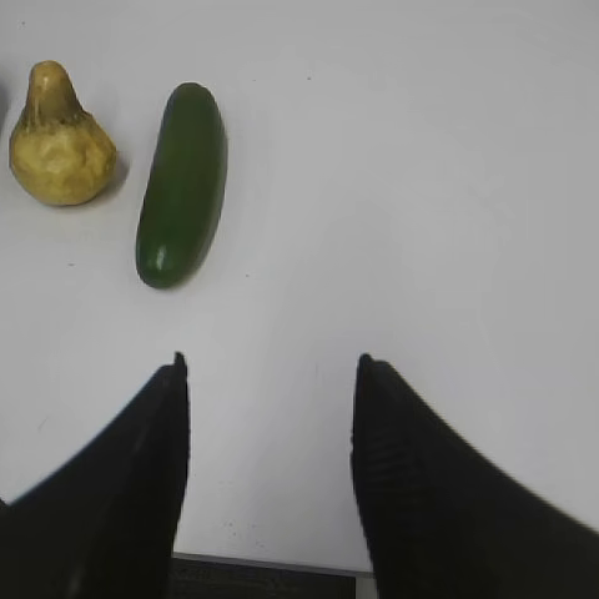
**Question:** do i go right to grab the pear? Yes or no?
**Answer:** No

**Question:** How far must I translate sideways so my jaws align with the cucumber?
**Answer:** 2.1 inches to the left

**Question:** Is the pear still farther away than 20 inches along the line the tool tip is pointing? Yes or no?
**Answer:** No

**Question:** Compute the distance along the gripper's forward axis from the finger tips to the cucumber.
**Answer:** Around 11.4 inches

